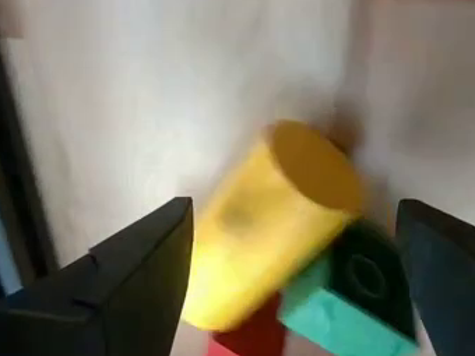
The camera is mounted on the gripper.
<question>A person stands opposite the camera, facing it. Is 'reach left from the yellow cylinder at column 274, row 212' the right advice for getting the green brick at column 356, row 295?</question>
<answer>Yes</answer>
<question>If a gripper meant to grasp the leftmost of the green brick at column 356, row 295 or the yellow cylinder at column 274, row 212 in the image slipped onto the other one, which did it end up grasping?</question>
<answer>The green brick</answer>
